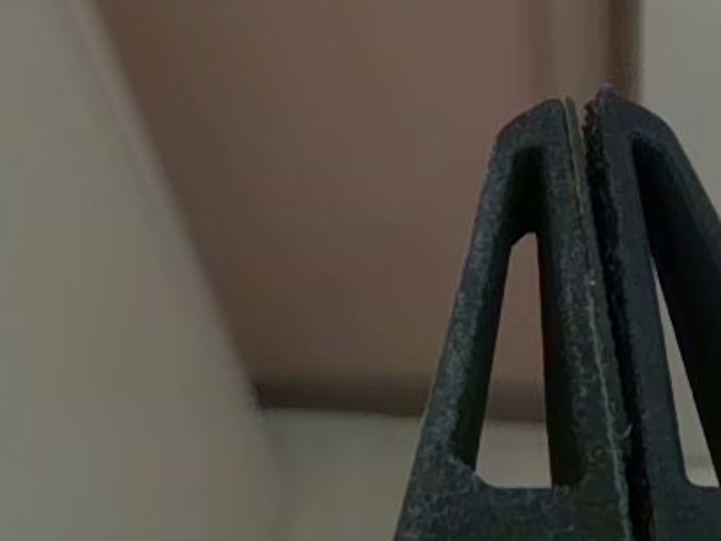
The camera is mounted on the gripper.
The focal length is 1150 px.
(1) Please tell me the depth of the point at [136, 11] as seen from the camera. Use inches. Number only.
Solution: 26.4
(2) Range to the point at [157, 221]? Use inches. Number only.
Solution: 27.4
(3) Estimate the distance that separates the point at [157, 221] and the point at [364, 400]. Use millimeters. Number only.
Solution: 313
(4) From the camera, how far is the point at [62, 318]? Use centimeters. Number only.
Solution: 59.6
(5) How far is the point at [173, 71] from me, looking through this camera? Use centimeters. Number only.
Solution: 70.1
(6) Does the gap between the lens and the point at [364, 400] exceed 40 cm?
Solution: yes
